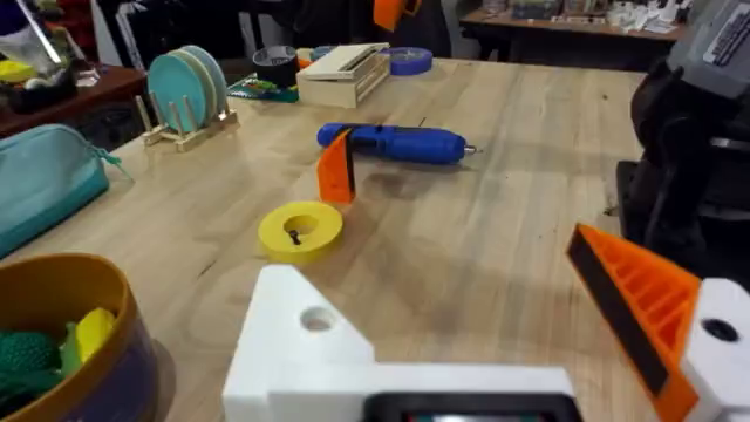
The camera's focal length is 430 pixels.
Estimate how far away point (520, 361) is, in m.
0.322
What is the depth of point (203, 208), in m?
0.515
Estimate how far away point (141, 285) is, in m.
0.412
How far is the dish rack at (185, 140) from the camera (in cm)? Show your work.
True size ≈ 8.0 cm
Edge pixels: (181, 152), (187, 98)
Size in pixels = √((187 − 181)² + (152 − 98)²) = 54 px
Distance = focal length × true size / size in pixels = 430 × 8.0 / 54 = 63.7 cm
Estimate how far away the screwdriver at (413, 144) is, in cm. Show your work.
True size ≈ 22.5 cm
Edge pixels: (317, 135), (478, 150)
Size in pixels = √((478 − 317)² + (150 − 135)²) = 162 px
Distance = focal length × true size / size in pixels = 430 × 22.5 / 162 = 59.7 cm
